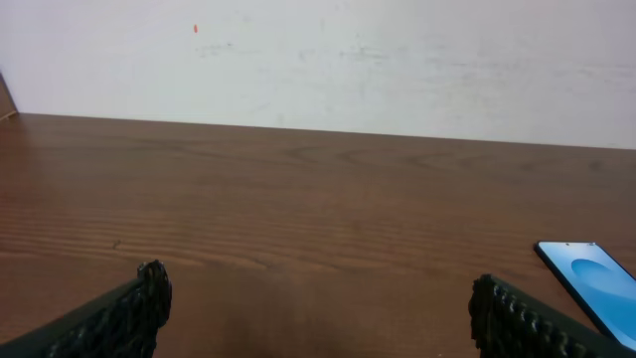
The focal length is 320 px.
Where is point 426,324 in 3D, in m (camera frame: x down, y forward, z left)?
(0.126, 0.279, -0.092)

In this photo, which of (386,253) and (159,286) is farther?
(386,253)

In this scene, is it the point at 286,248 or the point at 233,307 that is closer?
the point at 233,307

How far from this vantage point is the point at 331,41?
21.18 inches

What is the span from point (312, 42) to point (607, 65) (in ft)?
1.677

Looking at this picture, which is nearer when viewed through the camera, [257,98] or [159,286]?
[159,286]

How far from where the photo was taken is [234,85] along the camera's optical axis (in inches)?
22.72

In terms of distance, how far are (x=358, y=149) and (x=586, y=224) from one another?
0.335 m

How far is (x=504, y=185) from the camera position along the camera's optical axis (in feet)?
1.602

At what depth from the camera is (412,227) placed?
0.391 metres

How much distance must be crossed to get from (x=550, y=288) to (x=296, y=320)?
10.01 inches

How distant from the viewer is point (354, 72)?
1.844 feet

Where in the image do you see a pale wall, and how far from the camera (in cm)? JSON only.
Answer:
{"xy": [318, 60], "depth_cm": 55.3}

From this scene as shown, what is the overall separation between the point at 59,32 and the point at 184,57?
0.685ft

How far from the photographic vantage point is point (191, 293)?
29.1 cm

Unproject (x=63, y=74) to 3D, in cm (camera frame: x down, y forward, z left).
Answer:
(-18.8, 57.2, 46.1)

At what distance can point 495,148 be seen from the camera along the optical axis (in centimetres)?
60.1

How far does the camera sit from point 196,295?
289 millimetres
